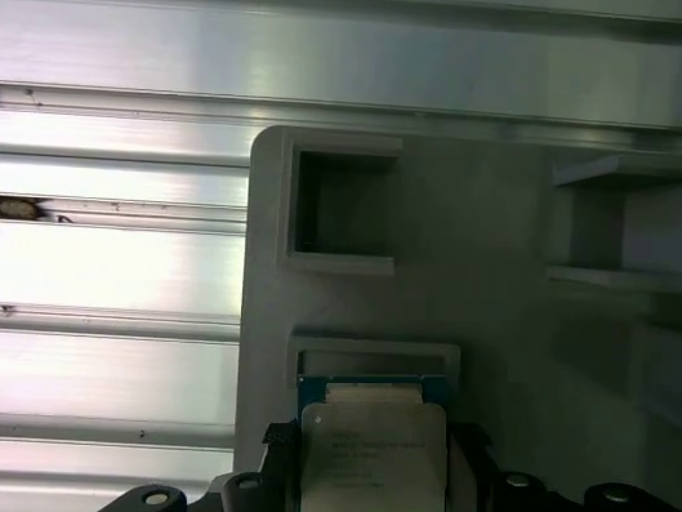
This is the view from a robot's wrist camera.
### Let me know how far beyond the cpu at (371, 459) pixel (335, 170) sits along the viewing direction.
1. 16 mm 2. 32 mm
2

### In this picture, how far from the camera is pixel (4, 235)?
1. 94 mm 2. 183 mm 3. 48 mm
2

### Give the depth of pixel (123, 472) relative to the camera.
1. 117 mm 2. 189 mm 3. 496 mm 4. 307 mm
2

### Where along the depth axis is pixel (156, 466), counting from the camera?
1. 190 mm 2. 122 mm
1

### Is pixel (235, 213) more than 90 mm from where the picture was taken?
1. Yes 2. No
1

